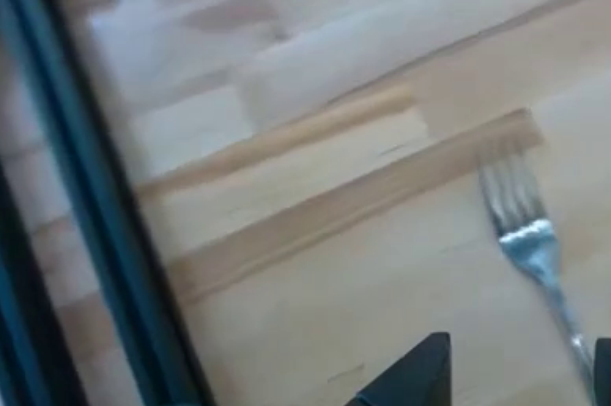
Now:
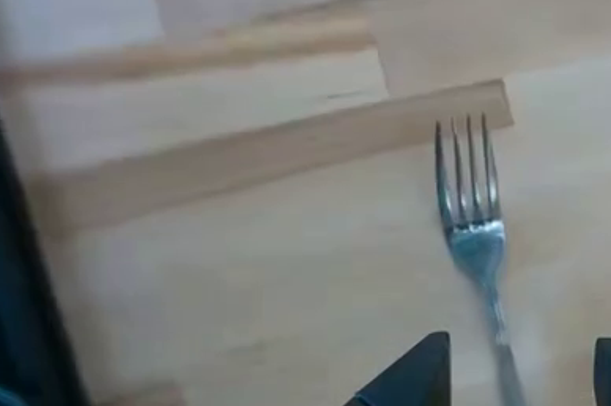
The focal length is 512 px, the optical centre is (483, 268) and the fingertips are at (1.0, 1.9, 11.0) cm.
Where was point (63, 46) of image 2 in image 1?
[185, 157]
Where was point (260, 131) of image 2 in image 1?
[336, 190]
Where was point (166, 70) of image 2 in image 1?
[260, 158]
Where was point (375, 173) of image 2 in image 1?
[432, 206]
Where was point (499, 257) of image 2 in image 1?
[555, 257]
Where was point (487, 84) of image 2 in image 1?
[514, 113]
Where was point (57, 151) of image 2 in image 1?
[188, 236]
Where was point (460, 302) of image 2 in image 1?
[527, 304]
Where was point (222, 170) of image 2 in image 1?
[312, 226]
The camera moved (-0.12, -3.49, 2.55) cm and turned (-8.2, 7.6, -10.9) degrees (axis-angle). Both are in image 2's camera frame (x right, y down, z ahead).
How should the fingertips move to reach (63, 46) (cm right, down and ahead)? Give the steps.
Match in image 1: (185, 157)
Lens distortion: small
With the camera's turn undone = (185, 157) rotated by (8.2, -7.6, 10.9) degrees = (105, -8)
Shift in y = -8 - 46 = -54 px
Pixels from centre = -8 - 268 = -276 px
Depth = (focal length * move down - pixels from centre * move ahead) / shift = (512 * (-3.49) - (-276) * 2.55) / (-54) = (-1786.88 - (-703.8)) / (-54) = -1083.08 / (-54) = 20.1 cm
Right of the camera ~ -16.7 cm
Down from the camera ~ -8.9 cm
Offset = (right, down, depth) - fingertips = (-16.7, -8.9, 20.1) - (1.0, 1.9, 11.0) = (-17.7, -10.8, 9.1) cm
Would closing now pinch that exact spot? no
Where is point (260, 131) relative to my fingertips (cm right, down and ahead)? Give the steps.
Match in image 1: (336, 190)
Lens distortion: small
With the camera's turn undone = (336, 190) rotated by (8.2, -7.6, 10.9) degrees = (279, 71)
Shift in y = 71 - 131 = -60 px
Pixels from centre = 71 - 268 = -197 px
Depth = (focal length * move down - pixels from centre * move ahead) / shift = (512 * (-3.49) - (-197) * 2.55) / (-60) = (-1786.88 - (-502.35)) / (-60) = -1284.53 / (-60) = 21.4 cm
Right of the camera = (x - centre x) * depth / focal length = (260 - 483) * 21.4 / 512 = -9.3 cm
Down from the camera = (y - centre y) * depth / focal length = (131 - 268) * 21.4 / 512 = -5.7 cm
Offset = (right, down, depth) - fingertips = (-9.3, -5.7, 21.4) - (1.0, 1.9, 11.0) = (-10.3, -7.6, 10.4) cm
Would closing now pinch that exact spot? no
